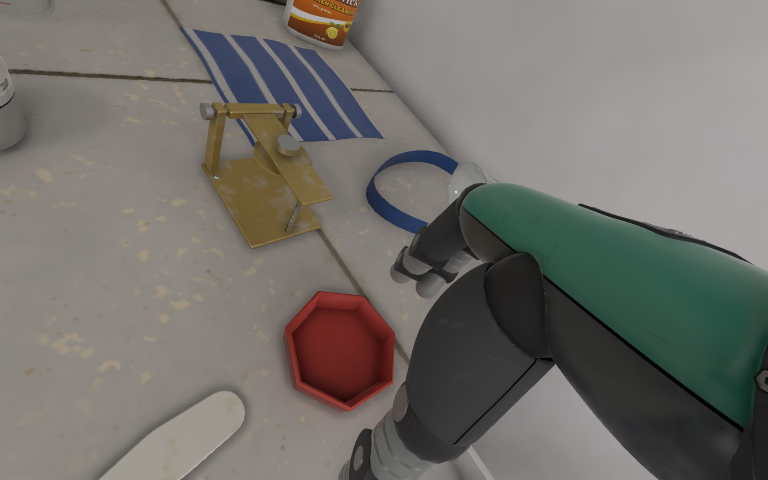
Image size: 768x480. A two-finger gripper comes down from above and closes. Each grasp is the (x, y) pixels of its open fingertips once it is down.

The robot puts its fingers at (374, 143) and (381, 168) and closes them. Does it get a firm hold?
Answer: No

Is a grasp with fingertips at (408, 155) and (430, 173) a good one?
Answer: No

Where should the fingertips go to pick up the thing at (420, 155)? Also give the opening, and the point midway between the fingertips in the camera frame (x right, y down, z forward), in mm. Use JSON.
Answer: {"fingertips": [[403, 150], [415, 174]], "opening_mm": 48, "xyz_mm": [35, -111, 471]}

